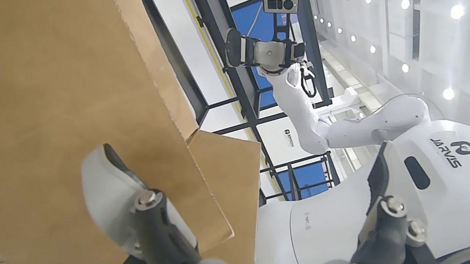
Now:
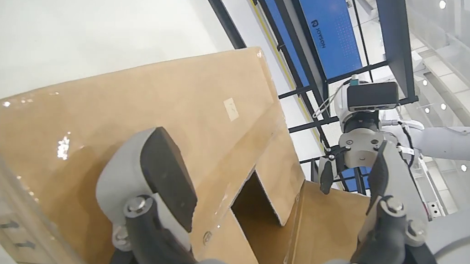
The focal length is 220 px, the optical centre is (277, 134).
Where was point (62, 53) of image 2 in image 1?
out of view
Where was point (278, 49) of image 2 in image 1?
[223, 71]
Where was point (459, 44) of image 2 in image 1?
[387, 82]
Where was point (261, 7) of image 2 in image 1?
[207, 30]
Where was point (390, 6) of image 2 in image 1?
[305, 21]
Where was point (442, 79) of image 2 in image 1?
[374, 111]
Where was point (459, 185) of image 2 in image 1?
hidden
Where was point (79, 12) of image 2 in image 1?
out of view
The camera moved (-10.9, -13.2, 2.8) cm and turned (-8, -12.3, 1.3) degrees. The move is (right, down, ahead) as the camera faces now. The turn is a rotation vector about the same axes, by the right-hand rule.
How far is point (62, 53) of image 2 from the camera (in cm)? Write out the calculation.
In image 1: out of view, so can't triangulate
Depth by eye ≈ 22.1 cm
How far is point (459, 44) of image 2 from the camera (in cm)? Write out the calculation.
In image 1: (387, 82)
Lens distortion: too large to triangulate
Depth by eye ≈ 452.6 cm
